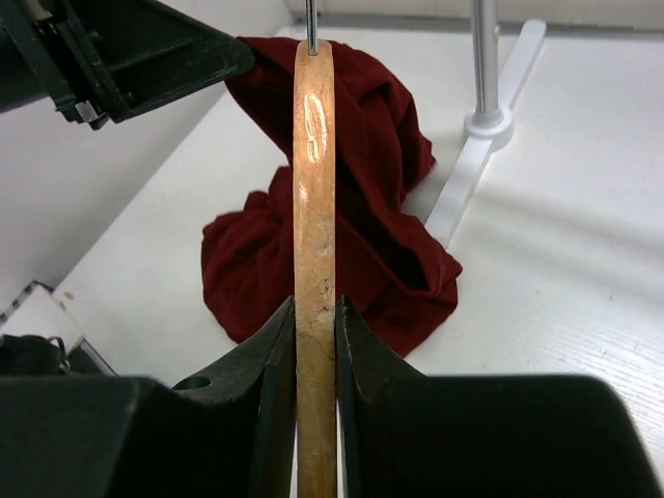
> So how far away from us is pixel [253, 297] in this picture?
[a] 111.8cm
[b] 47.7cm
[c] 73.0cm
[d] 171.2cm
[b] 47.7cm
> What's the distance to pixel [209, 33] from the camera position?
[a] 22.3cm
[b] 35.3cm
[a] 22.3cm
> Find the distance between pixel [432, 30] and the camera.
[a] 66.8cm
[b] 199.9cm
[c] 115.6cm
[a] 66.8cm
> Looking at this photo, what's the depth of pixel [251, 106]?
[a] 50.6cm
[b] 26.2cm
[b] 26.2cm
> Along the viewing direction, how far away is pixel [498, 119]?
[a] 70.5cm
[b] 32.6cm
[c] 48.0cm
[c] 48.0cm
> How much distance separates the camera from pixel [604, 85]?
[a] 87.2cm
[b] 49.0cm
[b] 49.0cm
